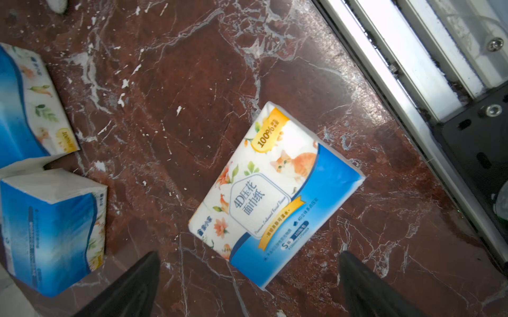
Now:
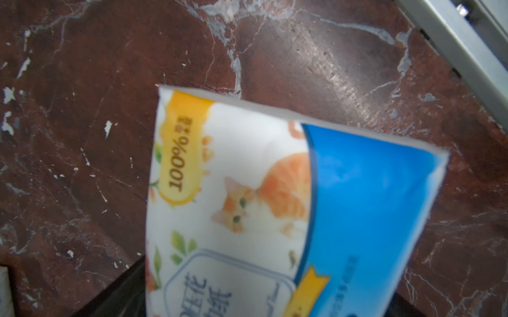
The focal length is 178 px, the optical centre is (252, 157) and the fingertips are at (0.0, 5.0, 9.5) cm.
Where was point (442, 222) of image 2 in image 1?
[370, 193]
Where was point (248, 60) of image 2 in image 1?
[264, 81]
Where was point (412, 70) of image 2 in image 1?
[360, 99]
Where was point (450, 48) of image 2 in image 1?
[383, 90]
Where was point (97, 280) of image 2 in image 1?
[157, 202]
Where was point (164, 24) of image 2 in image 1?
[219, 55]
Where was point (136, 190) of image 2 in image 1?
[189, 149]
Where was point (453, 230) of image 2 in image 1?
[376, 199]
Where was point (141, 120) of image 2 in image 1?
[199, 108]
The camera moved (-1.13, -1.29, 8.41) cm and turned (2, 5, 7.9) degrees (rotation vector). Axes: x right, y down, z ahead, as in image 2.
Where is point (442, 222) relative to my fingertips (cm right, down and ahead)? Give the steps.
Same point in image 1: (370, 193)
Lens distortion: small
Without the rotation = (370, 193) rotated by (-2, -5, -7.9) degrees = (353, 183)
Disparity in x = 353 − 442 = -89 px
Pixels from centre = 353 − 252 = 101 px
Depth = (focal length × move right − pixels from centre × move ahead) / disparity = (178 × (-1.13) − 101 × 8.41) / (-89) = (-201.14 − 849.41) / (-89) = -1050.55 / (-89) = 11.8 cm
Right of the camera ≈ 12.6 cm
Down from the camera ≈ 4.0 cm
Offset = (right, down, depth) − fingertips = (12.6, 4.0, 11.8) − (0.0, 5.0, 9.5) = (12.6, -1.0, 2.3) cm
Is that point where the fingertips would close? no
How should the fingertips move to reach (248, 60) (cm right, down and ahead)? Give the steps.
Same point in image 1: (264, 81)
Lens distortion: small, but non-square pixels can throw off triangulation
Estimated depth ≈ 11.3 cm
Right of the camera ≈ -0.3 cm
Down from the camera ≈ -5.8 cm
Offset = (right, down, depth) − fingertips = (-0.3, -5.8, 11.3) − (0.0, 5.0, 9.5) = (-0.3, -10.8, 1.8) cm
Is that point where the fingertips would close? no
